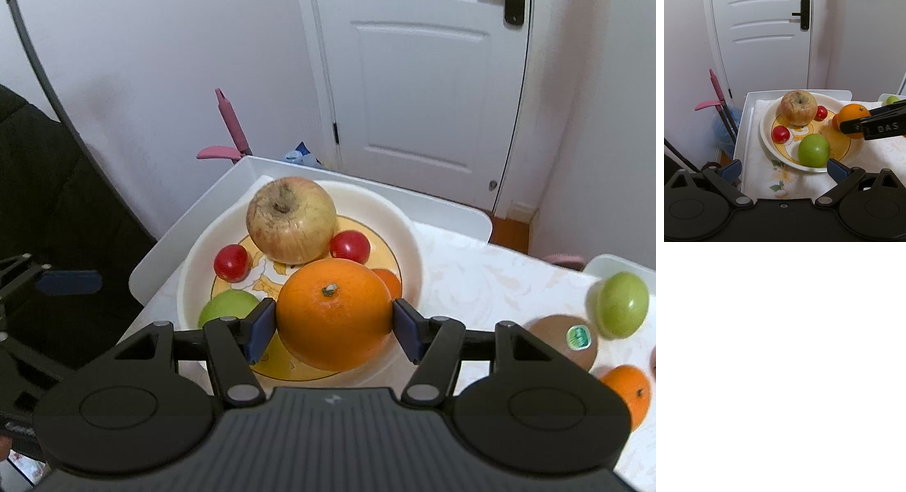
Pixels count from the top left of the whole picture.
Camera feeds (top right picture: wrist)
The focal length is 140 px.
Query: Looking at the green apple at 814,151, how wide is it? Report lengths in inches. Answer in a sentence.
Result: The green apple at 814,151 measures 2.0 in across.
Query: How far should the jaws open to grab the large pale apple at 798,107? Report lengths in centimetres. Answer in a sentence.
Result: The true width of the large pale apple at 798,107 is 7.0 cm.
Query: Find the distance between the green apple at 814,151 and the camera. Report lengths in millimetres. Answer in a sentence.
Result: Measured from the camera, the green apple at 814,151 is 195 mm away.
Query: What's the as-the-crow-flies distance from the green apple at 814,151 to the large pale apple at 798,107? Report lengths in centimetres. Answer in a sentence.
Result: The large pale apple at 798,107 lies at a distance from the green apple at 814,151 of about 8.7 cm.
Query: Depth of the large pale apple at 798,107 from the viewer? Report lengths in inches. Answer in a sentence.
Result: The large pale apple at 798,107 appears at a camera distance of 9.6 in.
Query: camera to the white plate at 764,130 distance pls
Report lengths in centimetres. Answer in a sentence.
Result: In this image, the depth of the white plate at 764,130 is roughly 24.8 cm.
